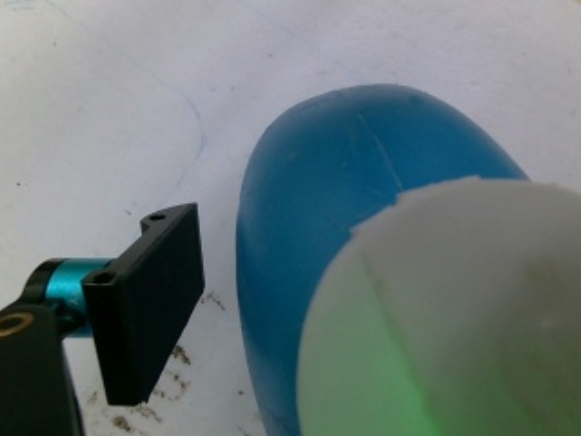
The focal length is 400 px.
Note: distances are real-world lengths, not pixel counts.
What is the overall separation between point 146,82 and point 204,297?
13.7 centimetres

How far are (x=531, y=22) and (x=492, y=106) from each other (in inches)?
2.49

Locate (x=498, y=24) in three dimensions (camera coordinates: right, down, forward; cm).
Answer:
(13.0, -12.1, 23.6)

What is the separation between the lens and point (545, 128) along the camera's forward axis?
0.725 feet

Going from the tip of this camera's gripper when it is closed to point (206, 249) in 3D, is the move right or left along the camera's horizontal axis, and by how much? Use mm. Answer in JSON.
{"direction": "left", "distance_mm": 64}

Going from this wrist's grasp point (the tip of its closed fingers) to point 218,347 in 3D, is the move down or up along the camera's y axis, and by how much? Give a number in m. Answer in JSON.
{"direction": "down", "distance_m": 0.063}

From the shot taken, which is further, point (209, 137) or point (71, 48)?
point (71, 48)

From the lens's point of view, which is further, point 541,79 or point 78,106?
point 78,106

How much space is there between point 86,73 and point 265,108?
0.385 feet

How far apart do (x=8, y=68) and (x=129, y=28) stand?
81 mm

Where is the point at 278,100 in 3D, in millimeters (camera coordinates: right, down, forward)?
(-7, -71, 239)

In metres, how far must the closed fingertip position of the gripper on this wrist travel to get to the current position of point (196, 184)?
0.143

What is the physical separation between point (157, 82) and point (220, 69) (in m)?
0.040

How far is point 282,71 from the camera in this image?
0.243 m

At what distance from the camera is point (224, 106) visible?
242 millimetres

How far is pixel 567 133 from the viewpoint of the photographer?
0.719 feet

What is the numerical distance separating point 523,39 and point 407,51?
0.072 m

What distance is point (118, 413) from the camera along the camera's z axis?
0.214m

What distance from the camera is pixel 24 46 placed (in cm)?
26.2

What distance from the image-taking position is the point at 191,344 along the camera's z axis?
8.54 inches

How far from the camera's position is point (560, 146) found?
0.716 ft

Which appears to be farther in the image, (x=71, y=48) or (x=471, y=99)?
(x=71, y=48)

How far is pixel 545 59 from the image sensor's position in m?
0.229

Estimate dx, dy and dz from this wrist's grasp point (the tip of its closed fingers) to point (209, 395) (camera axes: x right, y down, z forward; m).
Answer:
(-0.059, 0.086, 0.098)

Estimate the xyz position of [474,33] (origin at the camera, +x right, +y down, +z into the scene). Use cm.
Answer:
(11.4, -11.4, 23.7)
